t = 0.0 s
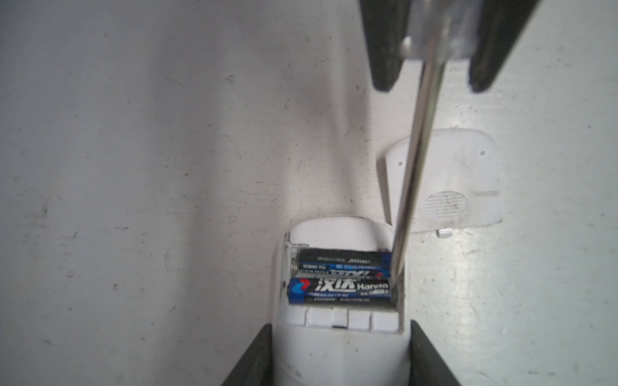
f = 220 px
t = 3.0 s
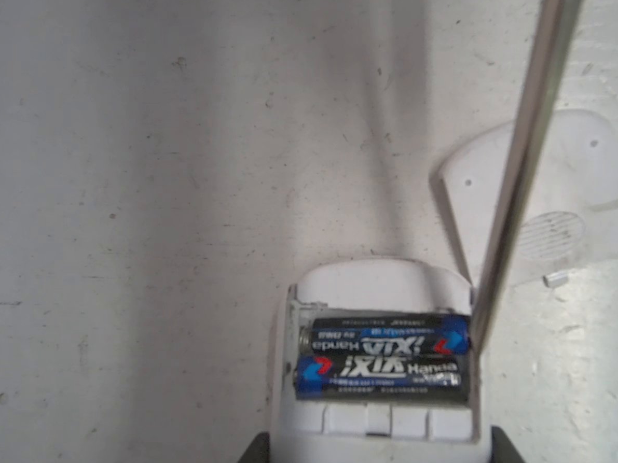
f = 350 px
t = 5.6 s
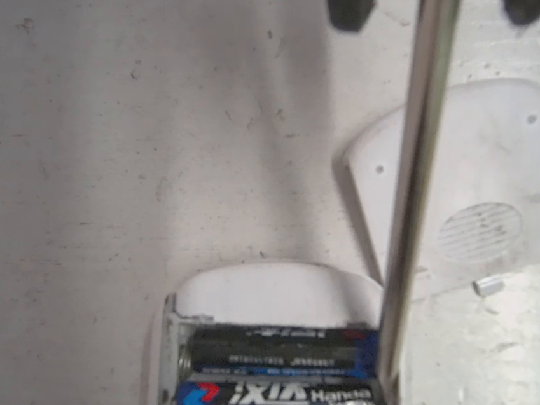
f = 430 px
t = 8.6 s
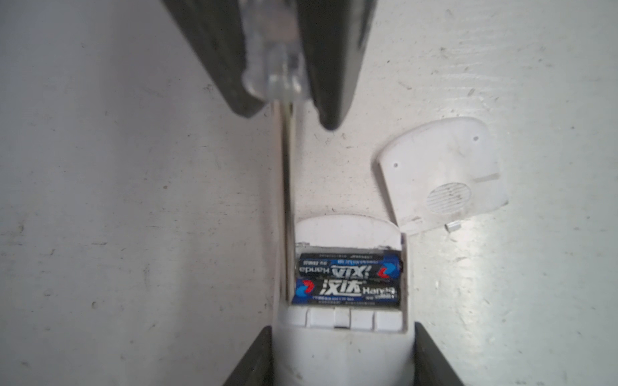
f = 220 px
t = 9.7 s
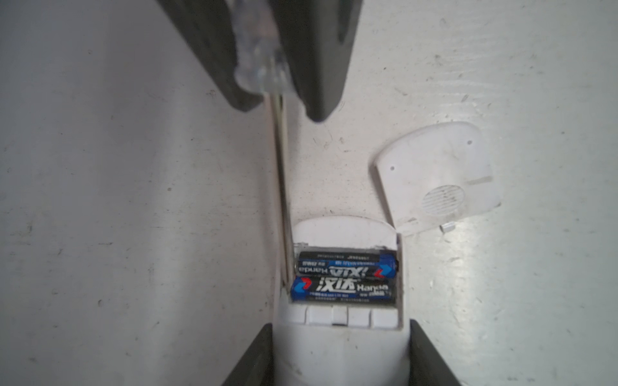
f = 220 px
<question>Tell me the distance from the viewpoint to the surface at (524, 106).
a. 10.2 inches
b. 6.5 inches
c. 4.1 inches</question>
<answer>c</answer>
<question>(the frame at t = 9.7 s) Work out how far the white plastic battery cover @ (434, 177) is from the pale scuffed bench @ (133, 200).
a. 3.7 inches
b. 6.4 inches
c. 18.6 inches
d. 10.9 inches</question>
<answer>b</answer>
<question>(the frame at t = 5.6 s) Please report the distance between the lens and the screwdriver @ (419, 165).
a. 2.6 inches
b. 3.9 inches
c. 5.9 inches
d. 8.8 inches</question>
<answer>a</answer>
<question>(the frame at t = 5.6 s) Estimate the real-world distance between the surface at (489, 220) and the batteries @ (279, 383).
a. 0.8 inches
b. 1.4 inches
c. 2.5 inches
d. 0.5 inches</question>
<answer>c</answer>
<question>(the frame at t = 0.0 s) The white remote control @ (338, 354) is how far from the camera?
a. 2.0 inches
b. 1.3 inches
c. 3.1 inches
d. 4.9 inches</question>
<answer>c</answer>
